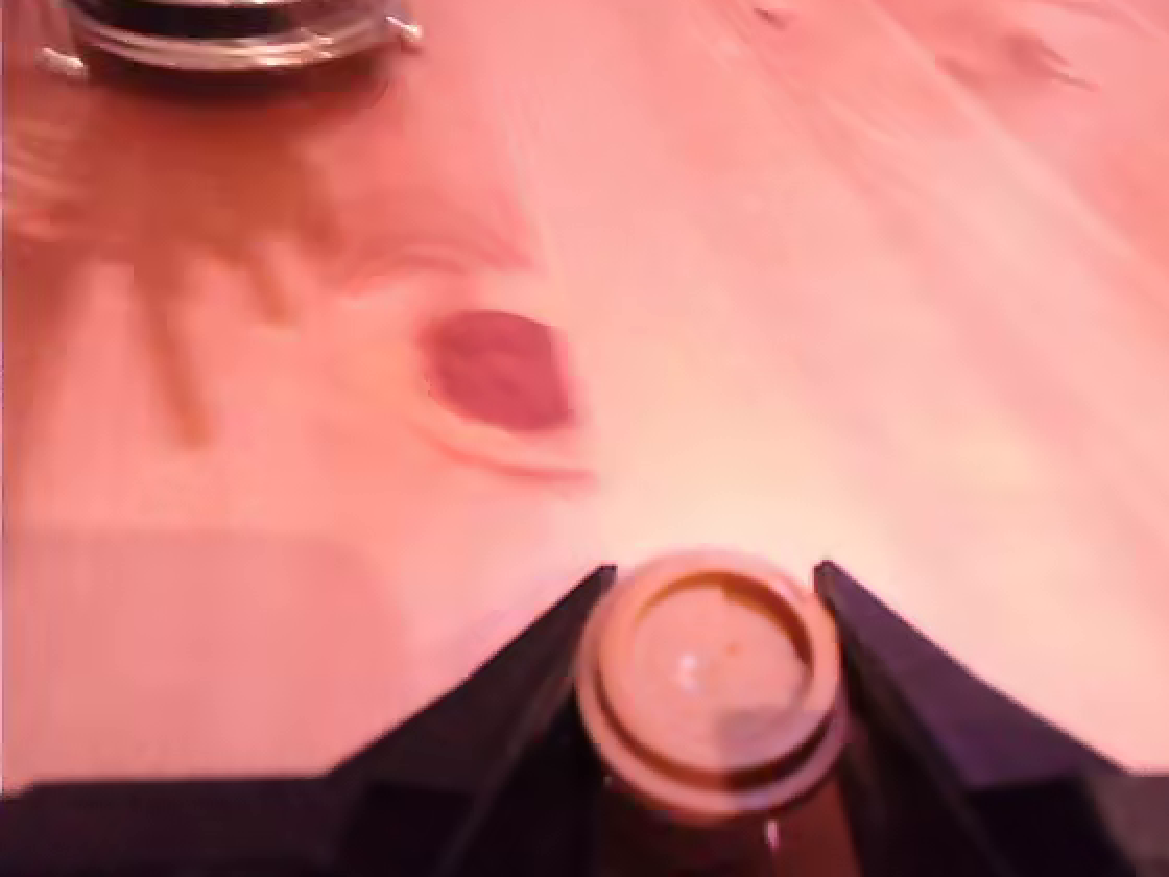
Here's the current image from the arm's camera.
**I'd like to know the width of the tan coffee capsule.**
27mm

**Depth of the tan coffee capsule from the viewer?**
99mm

